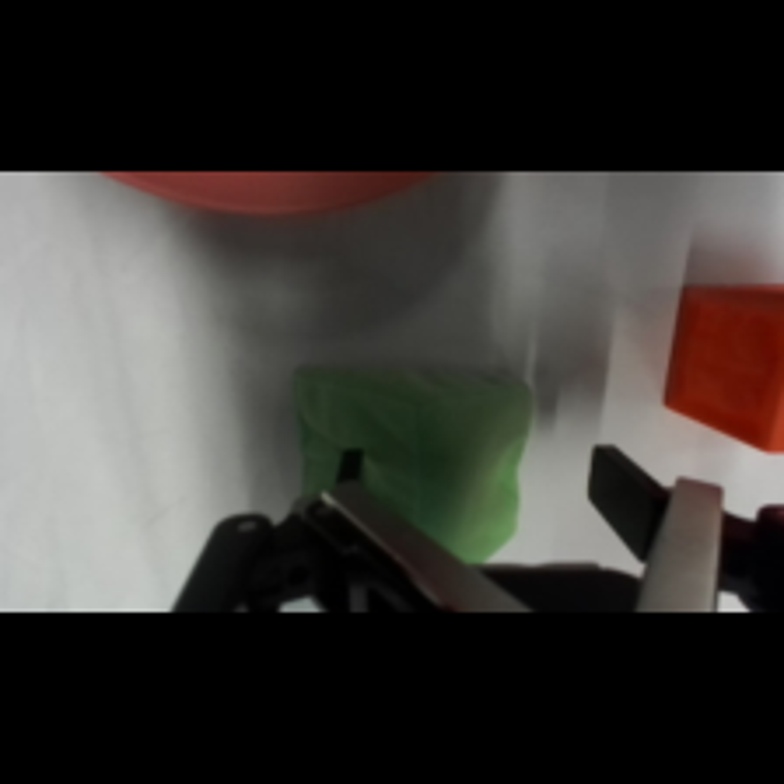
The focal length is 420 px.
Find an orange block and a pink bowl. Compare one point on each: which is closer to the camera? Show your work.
Orange block: pixel (729, 355), depth ≈ 16.2 cm
Pink bowl: pixel (225, 190), depth ≈ 10.6 cm
Comparison: 10.6 < 16.2
Closer: pink bowl
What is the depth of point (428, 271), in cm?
17.0
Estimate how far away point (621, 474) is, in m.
0.126
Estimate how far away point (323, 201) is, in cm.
10.5
